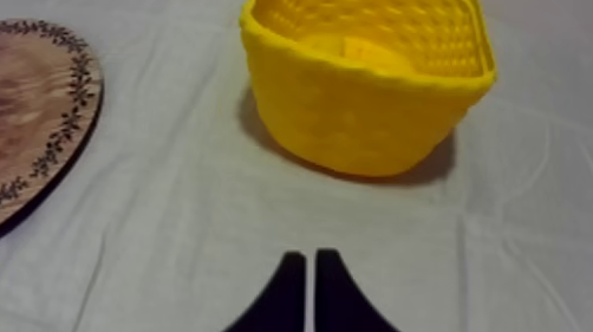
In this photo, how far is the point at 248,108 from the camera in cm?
38.5

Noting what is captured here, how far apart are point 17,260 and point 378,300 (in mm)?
242

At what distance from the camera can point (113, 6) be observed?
47.4 centimetres

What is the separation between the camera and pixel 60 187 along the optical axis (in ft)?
1.004

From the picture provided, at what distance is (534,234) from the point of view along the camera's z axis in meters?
0.335

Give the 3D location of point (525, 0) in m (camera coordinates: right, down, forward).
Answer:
(0.325, -0.243, 0.572)

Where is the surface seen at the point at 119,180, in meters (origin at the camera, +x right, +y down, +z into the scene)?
(-0.129, 0.010, 0.318)

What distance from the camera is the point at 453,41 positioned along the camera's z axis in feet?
1.292

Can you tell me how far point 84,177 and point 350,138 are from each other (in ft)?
0.641

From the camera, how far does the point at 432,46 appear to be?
426 millimetres

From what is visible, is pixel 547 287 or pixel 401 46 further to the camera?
pixel 401 46

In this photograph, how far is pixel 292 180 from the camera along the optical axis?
0.340m

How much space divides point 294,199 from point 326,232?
3.4 cm

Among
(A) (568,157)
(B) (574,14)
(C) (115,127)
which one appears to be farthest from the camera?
(B) (574,14)

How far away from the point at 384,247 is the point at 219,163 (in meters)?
0.135

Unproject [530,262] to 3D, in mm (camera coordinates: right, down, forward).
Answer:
(180, 74, 315)

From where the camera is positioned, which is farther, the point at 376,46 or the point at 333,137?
the point at 376,46

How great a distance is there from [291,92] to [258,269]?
0.116m

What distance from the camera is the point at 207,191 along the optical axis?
322 millimetres

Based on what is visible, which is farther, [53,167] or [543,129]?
[543,129]

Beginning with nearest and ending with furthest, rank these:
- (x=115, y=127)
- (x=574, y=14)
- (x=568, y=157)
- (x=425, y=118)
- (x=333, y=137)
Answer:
(x=425, y=118) → (x=333, y=137) → (x=115, y=127) → (x=568, y=157) → (x=574, y=14)

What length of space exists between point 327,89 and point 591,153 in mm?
331

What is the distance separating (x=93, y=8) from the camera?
1.533ft
